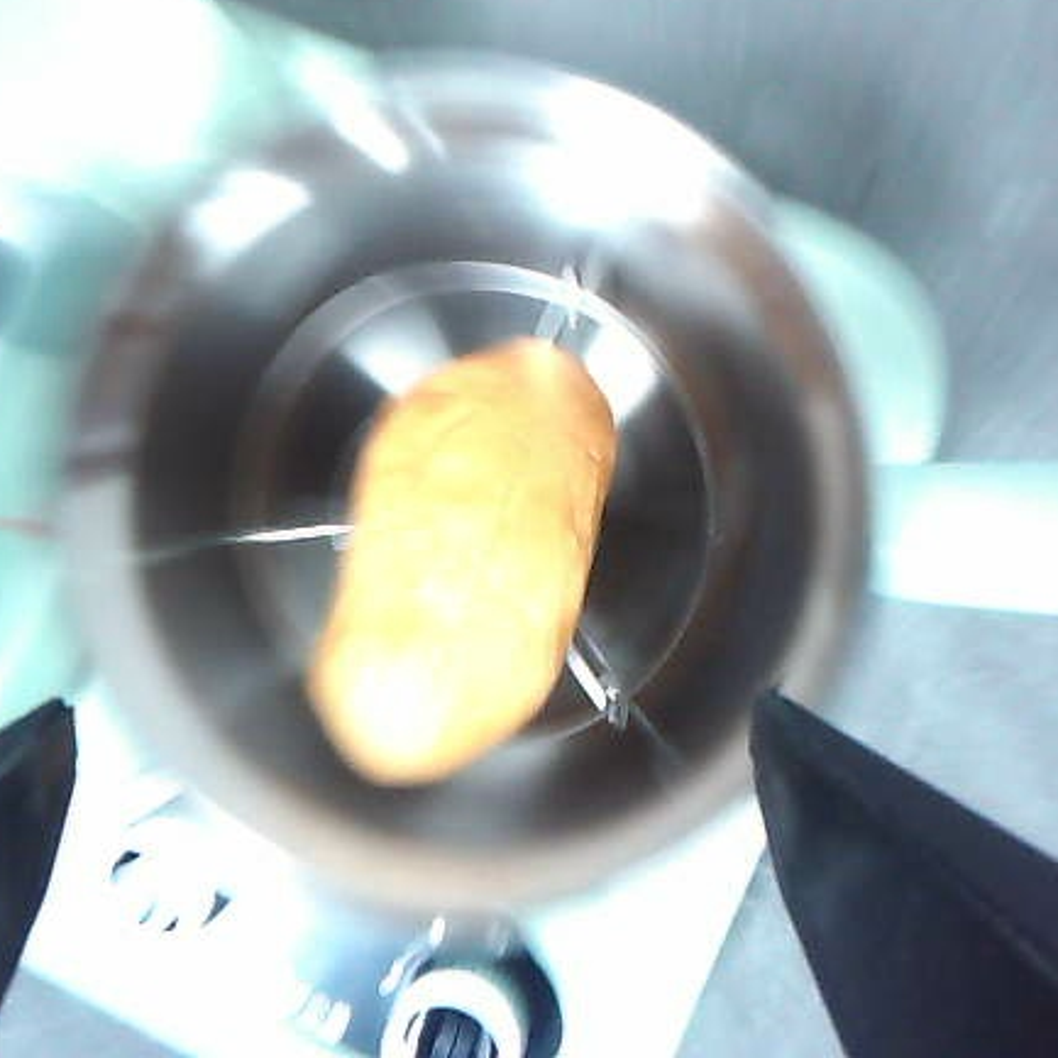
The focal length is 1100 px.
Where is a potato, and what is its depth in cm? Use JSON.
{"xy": [482, 470], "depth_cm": 19.9}
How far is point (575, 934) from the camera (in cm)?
27.8
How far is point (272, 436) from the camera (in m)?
0.231
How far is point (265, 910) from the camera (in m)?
0.290
